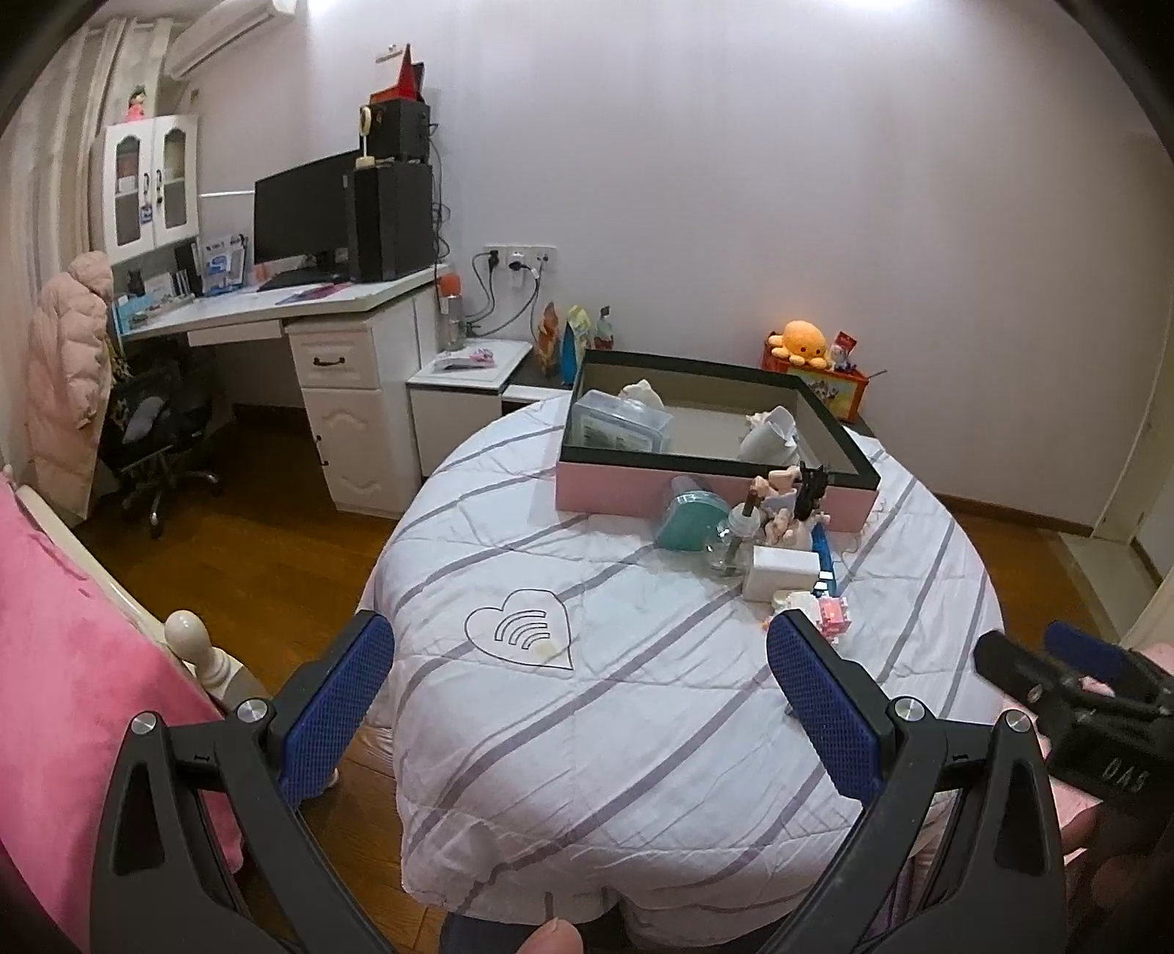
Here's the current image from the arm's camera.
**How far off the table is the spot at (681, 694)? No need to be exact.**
Its height is 0 centimetres.

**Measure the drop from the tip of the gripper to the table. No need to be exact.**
The tips are 13 centimetres up.

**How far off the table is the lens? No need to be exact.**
It's 23 centimetres up.

